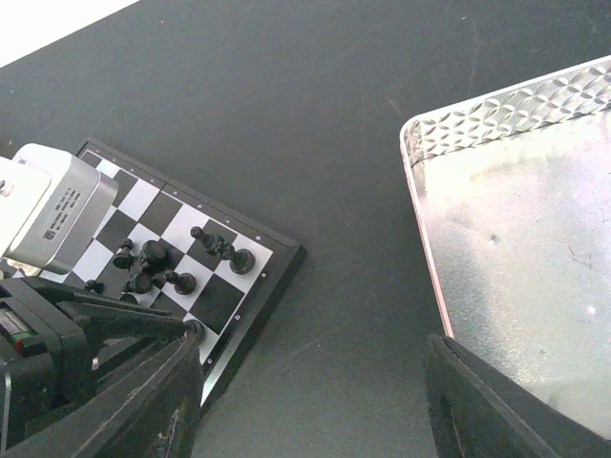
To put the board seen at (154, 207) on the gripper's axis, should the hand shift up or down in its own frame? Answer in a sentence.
In the gripper's frame, the vertical direction toward the board seen at (154, 207) is down.

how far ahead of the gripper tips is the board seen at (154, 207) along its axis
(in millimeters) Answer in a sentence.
Along where the gripper points, the separation between its tips and the board seen at (154, 207) is 211mm.

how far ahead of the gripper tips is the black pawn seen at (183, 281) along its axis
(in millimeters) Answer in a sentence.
Along where the gripper points, the separation between its tips and the black pawn seen at (183, 281) is 139mm.

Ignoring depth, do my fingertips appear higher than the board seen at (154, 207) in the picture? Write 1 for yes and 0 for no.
0.

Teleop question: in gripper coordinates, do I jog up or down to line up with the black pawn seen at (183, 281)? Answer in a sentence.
For pointing at the black pawn seen at (183, 281), the required vertical shift in gripper coordinates is down.

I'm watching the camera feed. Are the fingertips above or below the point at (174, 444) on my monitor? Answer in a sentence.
In the frame, the fingertips are above the point at (174, 444).

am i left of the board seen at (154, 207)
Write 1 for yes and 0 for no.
0

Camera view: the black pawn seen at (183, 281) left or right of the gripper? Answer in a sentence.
With the gripper as reference, the black pawn seen at (183, 281) sits to the left.

